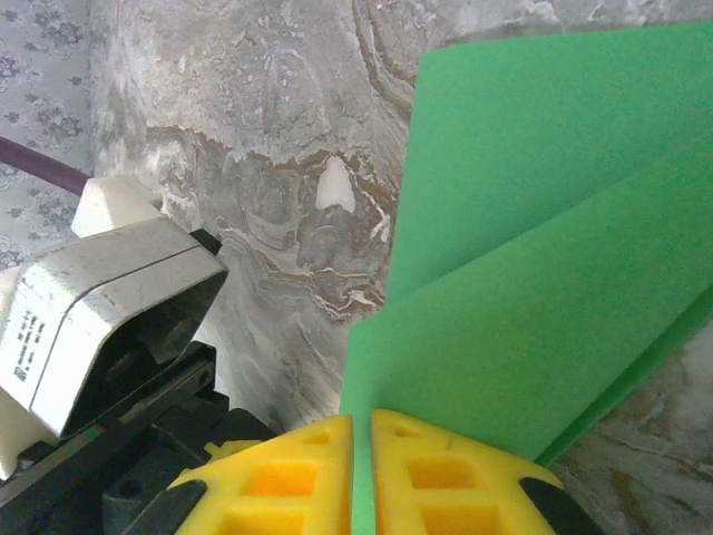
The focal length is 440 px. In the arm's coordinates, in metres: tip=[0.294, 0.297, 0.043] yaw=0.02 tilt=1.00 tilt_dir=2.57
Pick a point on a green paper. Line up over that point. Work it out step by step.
Green paper: at (516, 344)
Spot straight below the gripper: (369, 431)
Gap right in the picture ≈ 0.033 m
Gap up in the picture ≈ 0.021 m
Picture right, in the arm's axes = (cos(yaw), sin(yaw)) = (cos(0.02), sin(0.02)) = (1.000, 0.020)
Picture up, in the arm's axes = (-sin(yaw), cos(yaw)) = (-0.020, 1.000)
Move = gap right × picture right + gap up × picture up = 0.033 × (1.000, 0.020) + 0.021 × (-0.020, 1.000) = (0.033, 0.022) m
Goal = tip + move = (0.294, 0.297) + (0.033, 0.022) = (0.327, 0.319) m
Length of the move = √(0.033² + 0.022²) = 0.040 m
Lined up before the move (within 0.02 m)? 0.040 ≥ 0.02, so no
